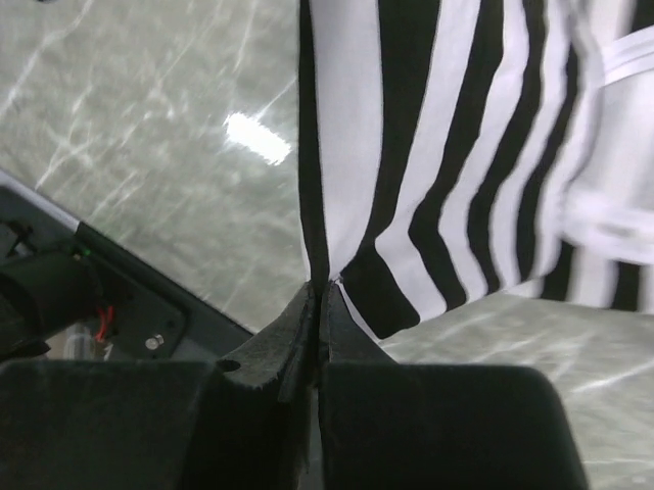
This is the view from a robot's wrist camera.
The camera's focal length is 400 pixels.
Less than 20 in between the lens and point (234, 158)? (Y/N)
Y

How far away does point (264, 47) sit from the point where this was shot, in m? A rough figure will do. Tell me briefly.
From the lens, point (264, 47) is about 0.25 m away.

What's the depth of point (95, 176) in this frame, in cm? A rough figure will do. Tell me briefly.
From where the picture was taken, point (95, 176) is about 31 cm away.

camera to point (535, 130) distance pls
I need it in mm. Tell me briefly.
Point (535, 130) sits 224 mm from the camera.

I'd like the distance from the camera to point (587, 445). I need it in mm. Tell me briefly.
The camera is separated from point (587, 445) by 284 mm.

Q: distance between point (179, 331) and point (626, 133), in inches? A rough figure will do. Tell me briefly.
Measured point to point, point (179, 331) and point (626, 133) are 13 in apart.

